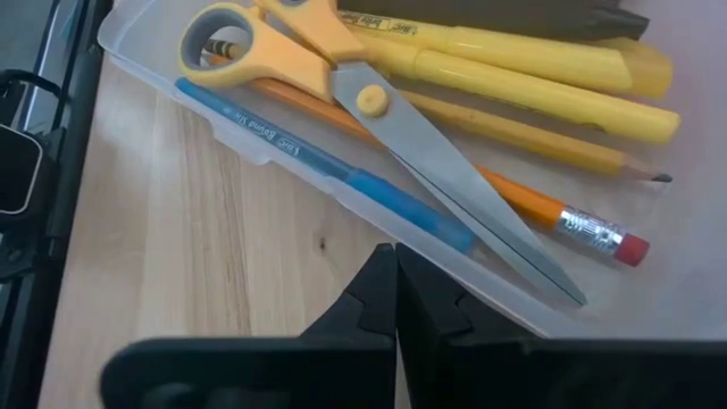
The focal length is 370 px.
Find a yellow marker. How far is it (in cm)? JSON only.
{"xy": [607, 68], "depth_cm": 10.1}
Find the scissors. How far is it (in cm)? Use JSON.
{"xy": [334, 75], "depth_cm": 12.7}
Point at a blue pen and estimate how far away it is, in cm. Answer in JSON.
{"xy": [445, 227], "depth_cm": 10.9}
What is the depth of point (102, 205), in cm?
17.2
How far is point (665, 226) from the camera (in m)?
0.097
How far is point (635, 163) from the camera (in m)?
0.100
